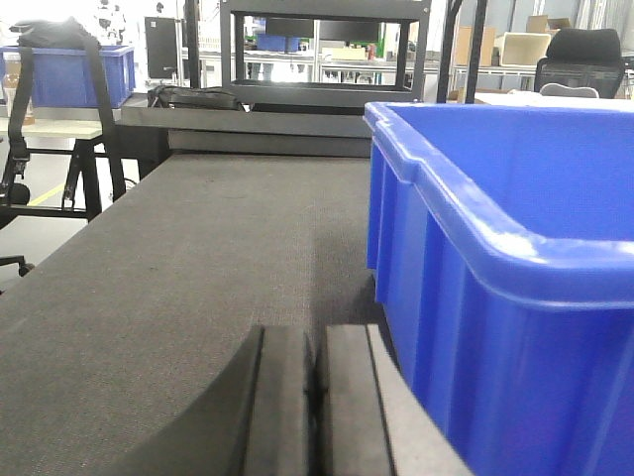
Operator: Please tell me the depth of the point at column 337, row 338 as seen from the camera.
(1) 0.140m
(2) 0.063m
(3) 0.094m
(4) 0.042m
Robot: (3)
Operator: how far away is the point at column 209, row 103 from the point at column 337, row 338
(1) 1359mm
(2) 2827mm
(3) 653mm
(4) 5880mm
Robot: (1)
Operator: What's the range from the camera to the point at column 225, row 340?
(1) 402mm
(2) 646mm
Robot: (1)
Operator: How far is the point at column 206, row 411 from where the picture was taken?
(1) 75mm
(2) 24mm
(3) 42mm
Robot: (1)
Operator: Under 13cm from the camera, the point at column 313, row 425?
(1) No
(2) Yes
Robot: (2)
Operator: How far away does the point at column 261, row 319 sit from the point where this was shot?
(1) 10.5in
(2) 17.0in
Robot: (2)
